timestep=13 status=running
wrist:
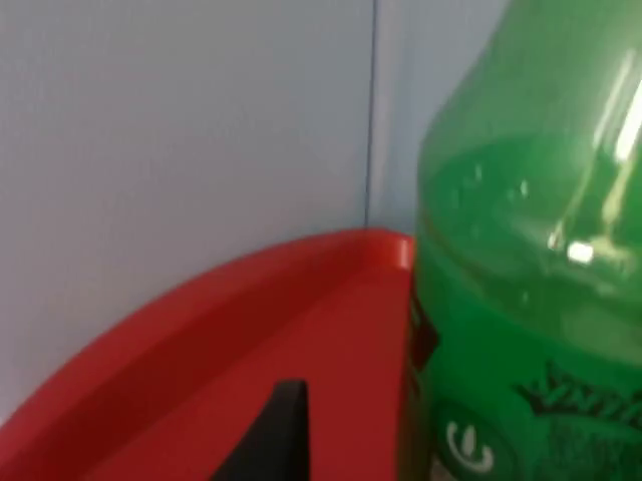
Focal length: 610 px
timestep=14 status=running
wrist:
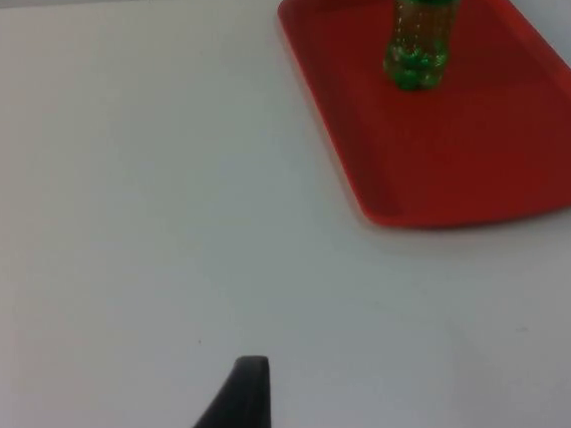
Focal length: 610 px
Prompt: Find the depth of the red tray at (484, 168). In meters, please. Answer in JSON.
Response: {"value_m": 0.545}

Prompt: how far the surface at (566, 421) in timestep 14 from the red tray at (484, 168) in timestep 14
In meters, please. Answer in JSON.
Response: {"value_m": 0.228}

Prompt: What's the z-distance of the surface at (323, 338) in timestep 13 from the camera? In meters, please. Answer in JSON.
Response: {"value_m": 0.279}

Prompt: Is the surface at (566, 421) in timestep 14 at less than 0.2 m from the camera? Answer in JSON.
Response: {"value": false}

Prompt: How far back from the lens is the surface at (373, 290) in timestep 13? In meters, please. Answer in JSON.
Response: {"value_m": 0.305}

